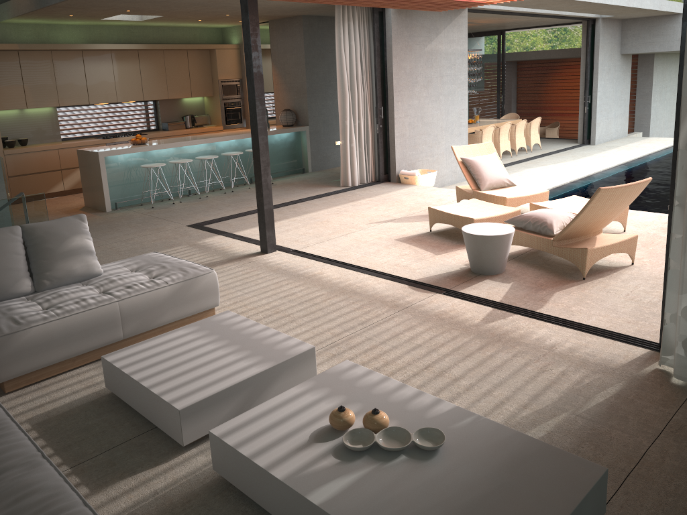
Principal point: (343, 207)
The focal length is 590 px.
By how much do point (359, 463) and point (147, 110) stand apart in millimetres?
10871

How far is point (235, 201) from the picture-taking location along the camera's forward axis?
914 centimetres

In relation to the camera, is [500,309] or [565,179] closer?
[500,309]

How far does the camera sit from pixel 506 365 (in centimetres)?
368

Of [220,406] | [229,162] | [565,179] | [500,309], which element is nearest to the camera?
[220,406]

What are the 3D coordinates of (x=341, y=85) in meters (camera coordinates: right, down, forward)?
(-0.04, -1.98, 9.58)

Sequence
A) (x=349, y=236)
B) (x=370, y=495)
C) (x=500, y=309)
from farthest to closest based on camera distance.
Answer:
(x=349, y=236) > (x=500, y=309) > (x=370, y=495)

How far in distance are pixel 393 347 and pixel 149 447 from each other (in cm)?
167

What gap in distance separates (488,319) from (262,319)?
1.70 meters

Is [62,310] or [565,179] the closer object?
[62,310]

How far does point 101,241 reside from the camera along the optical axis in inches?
282

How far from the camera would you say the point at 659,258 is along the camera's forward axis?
18.3 ft

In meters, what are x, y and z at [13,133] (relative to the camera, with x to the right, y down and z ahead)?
(-5.69, -1.28, 10.22)

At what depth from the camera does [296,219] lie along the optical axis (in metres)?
7.85

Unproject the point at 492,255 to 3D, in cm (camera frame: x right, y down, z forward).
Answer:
(132, 42, 527)

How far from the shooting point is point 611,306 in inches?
178

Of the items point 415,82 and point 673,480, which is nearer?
point 673,480

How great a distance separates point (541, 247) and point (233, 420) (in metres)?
3.63

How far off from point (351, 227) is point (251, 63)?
7.92 feet

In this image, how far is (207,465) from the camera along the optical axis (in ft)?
9.36

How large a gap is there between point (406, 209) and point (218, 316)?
14.7ft

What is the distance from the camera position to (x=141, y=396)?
3181mm

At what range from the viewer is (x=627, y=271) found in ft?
17.3
